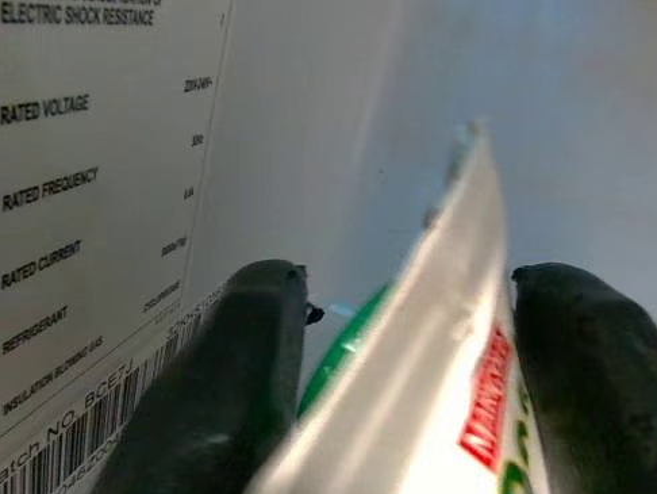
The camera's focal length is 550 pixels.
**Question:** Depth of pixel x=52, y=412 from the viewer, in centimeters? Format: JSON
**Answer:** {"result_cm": 11.4}

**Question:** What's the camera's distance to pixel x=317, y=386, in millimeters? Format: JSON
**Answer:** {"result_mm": 74}

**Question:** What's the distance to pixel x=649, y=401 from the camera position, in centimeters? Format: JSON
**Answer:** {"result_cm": 5.9}

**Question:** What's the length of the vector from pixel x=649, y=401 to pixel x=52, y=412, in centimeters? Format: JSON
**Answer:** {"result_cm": 10.7}

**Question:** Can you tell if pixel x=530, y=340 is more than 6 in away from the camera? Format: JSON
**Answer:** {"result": false}

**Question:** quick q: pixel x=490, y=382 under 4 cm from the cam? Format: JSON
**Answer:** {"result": false}

